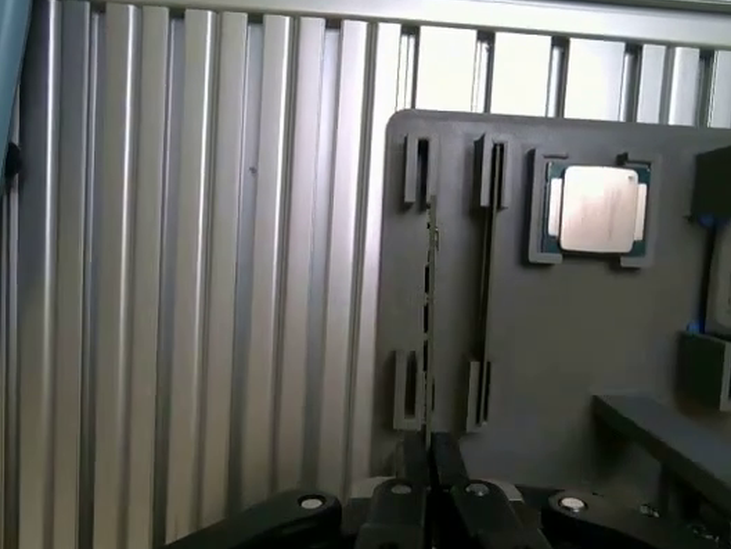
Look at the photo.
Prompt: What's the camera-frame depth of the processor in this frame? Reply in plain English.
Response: The estimated depth of the processor from the camera is 26.7 centimetres.

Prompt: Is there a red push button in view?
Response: No.

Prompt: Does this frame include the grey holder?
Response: Yes.

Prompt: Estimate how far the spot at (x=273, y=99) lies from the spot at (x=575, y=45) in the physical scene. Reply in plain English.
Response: The vector from the spot at (x=575, y=45) to the spot at (x=273, y=99) has a length of 16.2 centimetres.

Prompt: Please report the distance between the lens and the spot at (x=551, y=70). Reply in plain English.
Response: From the viewpoint of this photo, the spot at (x=551, y=70) is 29.0 centimetres away.

